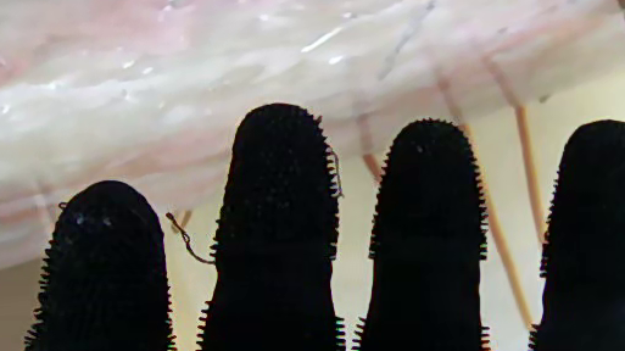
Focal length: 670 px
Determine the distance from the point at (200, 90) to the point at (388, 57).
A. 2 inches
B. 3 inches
B

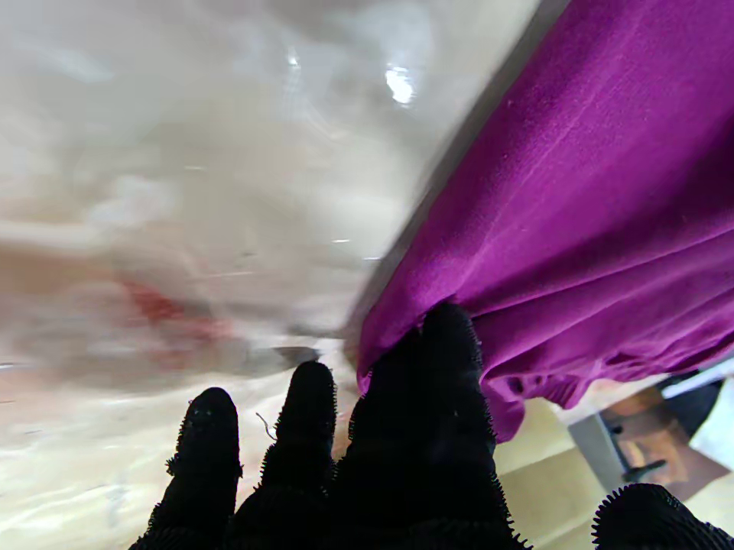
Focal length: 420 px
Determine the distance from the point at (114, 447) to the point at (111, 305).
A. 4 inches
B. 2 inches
A

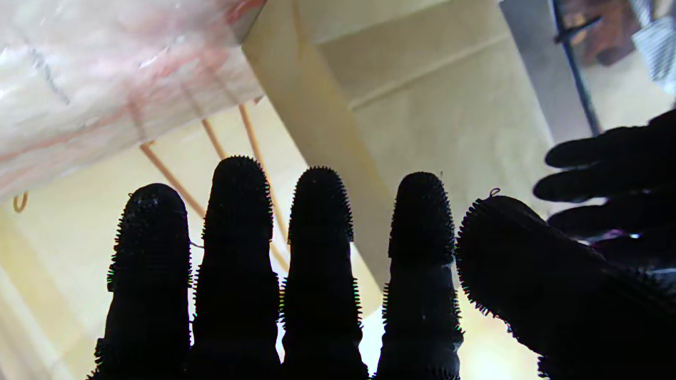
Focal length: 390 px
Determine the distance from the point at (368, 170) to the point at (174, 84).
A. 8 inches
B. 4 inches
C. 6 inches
A

